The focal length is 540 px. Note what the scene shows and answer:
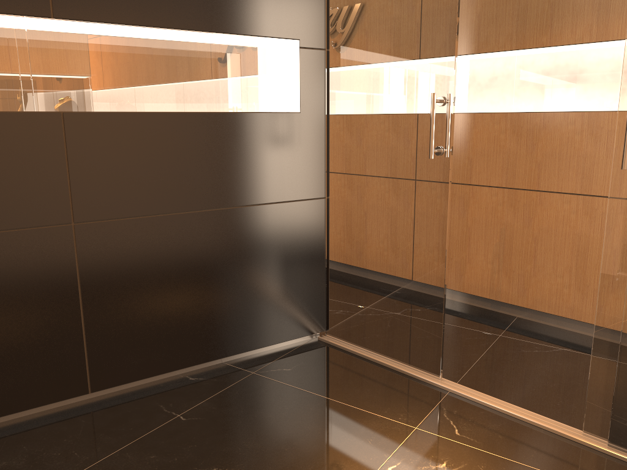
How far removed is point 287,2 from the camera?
9.84 ft

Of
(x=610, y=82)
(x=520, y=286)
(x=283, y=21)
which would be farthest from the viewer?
(x=520, y=286)

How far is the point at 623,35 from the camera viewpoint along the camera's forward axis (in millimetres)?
3144

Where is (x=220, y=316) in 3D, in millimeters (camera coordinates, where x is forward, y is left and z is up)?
(3102, 533, -467)

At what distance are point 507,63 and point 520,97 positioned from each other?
0.25 m

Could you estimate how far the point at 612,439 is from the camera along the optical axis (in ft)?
7.59

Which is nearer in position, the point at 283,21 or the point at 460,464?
the point at 460,464

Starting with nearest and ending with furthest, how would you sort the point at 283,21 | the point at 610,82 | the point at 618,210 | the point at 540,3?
1. the point at 618,210
2. the point at 283,21
3. the point at 610,82
4. the point at 540,3

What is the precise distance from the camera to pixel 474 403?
9.01 ft

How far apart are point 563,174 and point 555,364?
1211 millimetres

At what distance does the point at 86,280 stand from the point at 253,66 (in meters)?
1.42

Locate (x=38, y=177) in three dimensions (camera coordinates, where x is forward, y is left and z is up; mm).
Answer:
(2461, 1245, 259)

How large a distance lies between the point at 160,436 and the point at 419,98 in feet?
6.75

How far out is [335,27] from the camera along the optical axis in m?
3.10

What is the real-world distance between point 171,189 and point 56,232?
59 centimetres

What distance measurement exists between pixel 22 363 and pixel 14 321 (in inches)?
8.3

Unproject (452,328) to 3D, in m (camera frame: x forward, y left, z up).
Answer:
(3.73, -0.95, -0.64)

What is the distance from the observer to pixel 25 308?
8.28 feet

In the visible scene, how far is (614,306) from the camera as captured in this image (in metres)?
2.26

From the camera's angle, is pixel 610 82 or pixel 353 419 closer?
pixel 353 419

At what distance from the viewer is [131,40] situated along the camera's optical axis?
102 inches

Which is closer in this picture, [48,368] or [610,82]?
[48,368]

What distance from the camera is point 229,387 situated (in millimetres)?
2928
